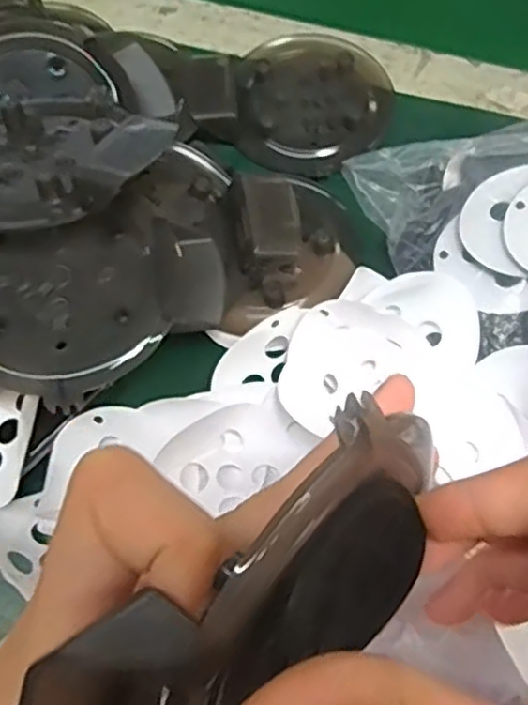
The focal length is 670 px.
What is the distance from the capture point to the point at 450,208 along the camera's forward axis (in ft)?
0.959

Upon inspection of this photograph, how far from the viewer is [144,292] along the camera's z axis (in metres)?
0.266

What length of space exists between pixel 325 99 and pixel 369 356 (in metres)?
0.160

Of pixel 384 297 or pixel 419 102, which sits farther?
pixel 419 102

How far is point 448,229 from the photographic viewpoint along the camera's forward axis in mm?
285

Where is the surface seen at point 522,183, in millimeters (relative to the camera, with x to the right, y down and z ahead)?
(111, -73, 278)

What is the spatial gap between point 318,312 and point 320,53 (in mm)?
166

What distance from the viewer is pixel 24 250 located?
272 mm

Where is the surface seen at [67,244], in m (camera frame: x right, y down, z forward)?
(-0.074, -0.042, 0.274)

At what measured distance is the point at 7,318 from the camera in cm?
26.8

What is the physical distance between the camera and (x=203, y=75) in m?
0.345

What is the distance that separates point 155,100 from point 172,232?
3.36 inches

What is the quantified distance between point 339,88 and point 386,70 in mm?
28

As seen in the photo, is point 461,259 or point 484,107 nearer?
point 461,259

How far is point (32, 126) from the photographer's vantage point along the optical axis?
29.6cm

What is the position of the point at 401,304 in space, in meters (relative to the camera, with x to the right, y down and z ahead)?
(0.058, -0.020, 0.276)

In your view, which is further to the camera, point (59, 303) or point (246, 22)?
point (246, 22)

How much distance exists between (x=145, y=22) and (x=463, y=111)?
18.5 centimetres

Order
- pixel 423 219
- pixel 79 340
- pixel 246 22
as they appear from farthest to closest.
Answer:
pixel 246 22, pixel 423 219, pixel 79 340

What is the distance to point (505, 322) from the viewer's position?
253mm

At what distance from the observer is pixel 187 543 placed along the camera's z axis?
0.124m

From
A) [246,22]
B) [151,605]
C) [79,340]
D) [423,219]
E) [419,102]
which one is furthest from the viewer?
[246,22]

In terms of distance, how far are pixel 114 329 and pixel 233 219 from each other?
82 mm
